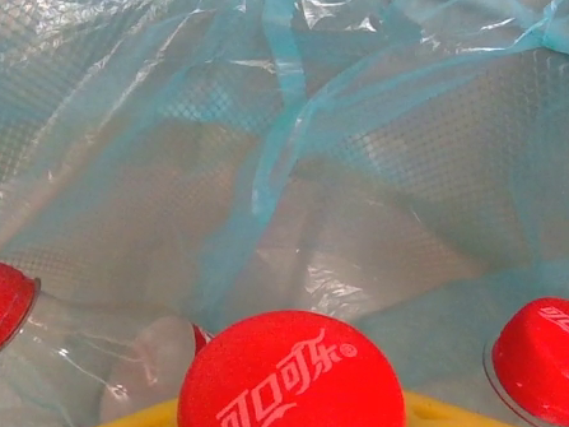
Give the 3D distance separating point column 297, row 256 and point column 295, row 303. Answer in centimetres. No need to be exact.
2
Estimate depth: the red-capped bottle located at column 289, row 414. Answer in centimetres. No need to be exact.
6
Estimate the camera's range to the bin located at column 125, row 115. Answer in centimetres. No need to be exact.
18
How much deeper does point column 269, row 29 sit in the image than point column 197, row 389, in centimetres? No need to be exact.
10
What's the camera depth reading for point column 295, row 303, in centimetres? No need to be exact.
23
